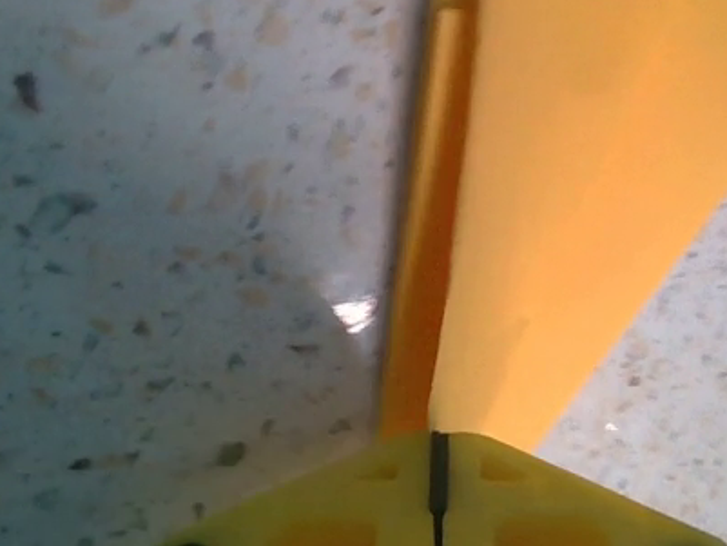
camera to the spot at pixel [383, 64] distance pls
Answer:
3.4 inches
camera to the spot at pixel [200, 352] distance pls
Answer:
3.4 inches
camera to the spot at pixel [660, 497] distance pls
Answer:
5.8 inches
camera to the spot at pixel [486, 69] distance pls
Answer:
3.6 inches
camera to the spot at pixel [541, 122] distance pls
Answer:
3.9 inches
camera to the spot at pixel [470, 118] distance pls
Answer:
3.7 inches
